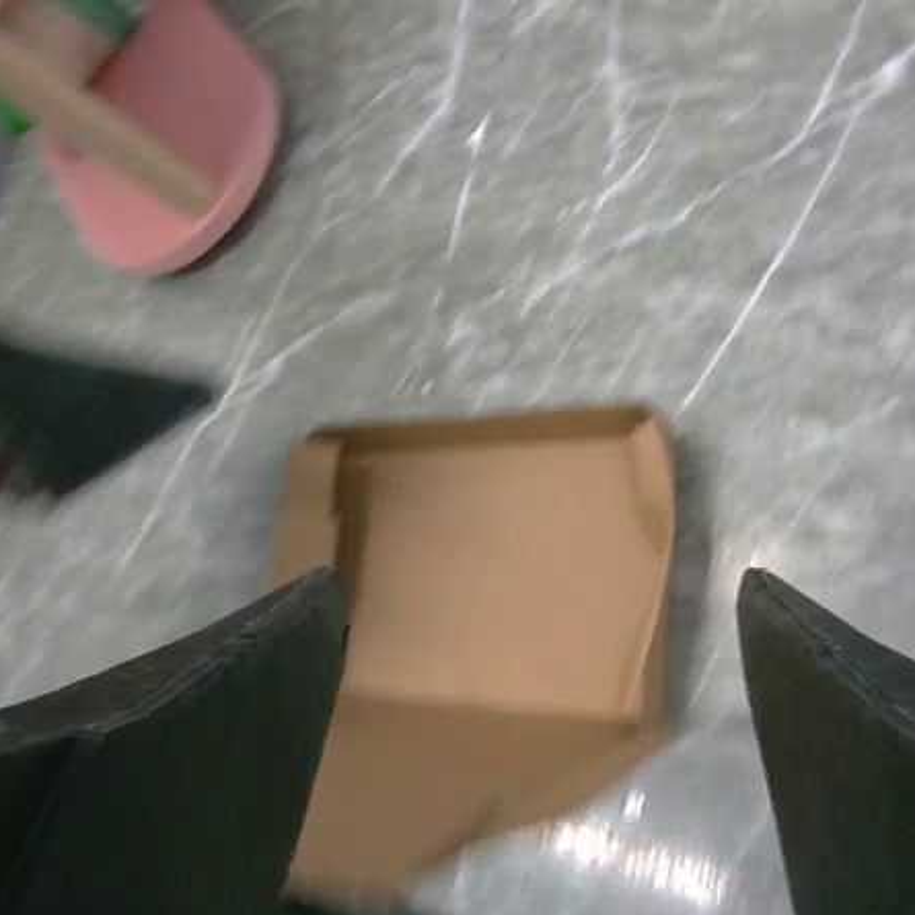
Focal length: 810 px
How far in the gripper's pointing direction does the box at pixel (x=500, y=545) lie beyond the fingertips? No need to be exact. Still 16 cm.
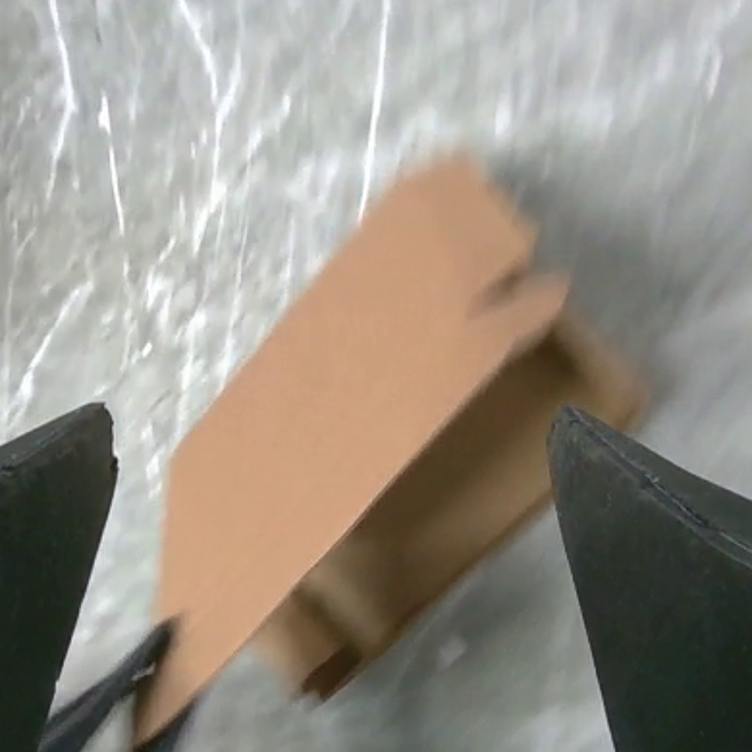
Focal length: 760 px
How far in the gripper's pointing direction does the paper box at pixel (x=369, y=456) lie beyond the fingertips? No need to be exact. Still 4 cm.
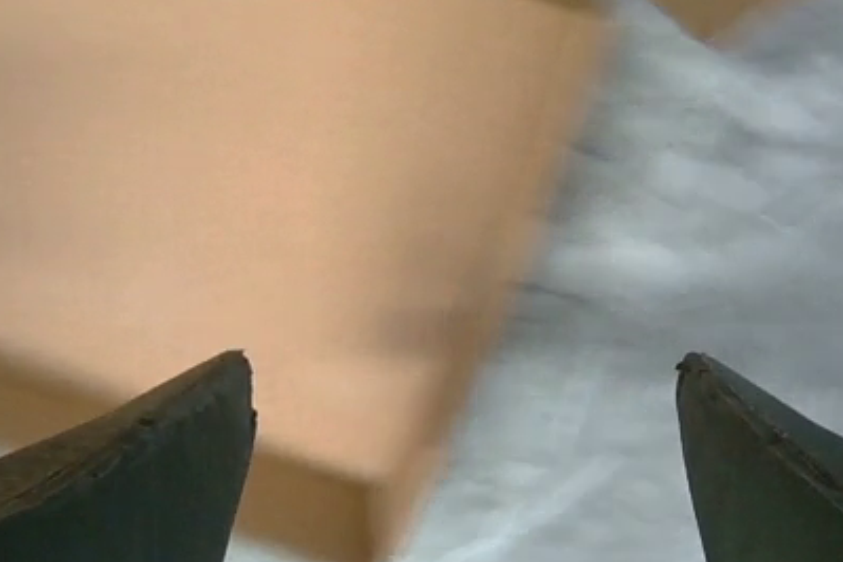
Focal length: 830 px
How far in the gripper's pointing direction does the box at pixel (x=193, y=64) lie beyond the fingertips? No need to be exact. Still 8 cm.
